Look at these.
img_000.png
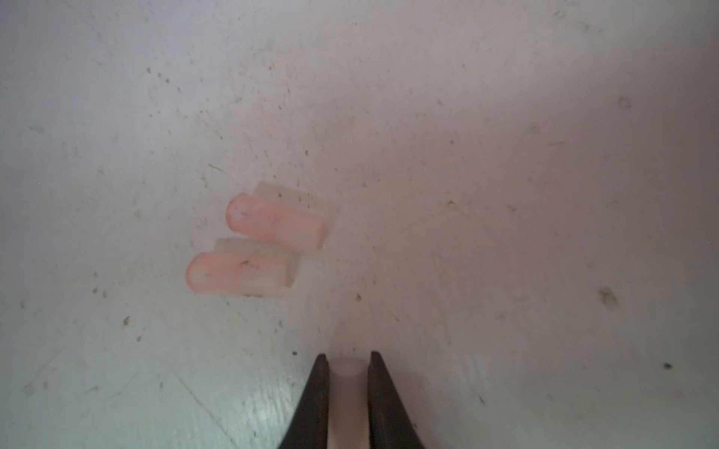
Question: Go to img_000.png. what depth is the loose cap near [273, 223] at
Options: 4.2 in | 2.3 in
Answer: 4.2 in

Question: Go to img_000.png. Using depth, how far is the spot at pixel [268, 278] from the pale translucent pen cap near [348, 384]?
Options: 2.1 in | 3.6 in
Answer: 2.1 in

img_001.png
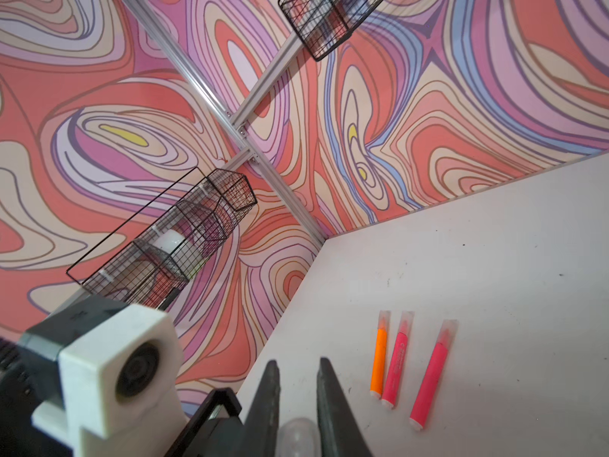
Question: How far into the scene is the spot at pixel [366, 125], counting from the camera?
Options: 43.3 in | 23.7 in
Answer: 23.7 in

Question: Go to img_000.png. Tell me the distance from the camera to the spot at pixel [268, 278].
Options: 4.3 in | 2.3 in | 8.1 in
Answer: 4.3 in

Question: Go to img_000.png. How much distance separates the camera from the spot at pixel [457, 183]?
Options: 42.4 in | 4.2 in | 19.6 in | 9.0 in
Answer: 4.2 in

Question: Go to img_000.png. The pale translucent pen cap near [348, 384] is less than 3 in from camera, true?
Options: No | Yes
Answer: No

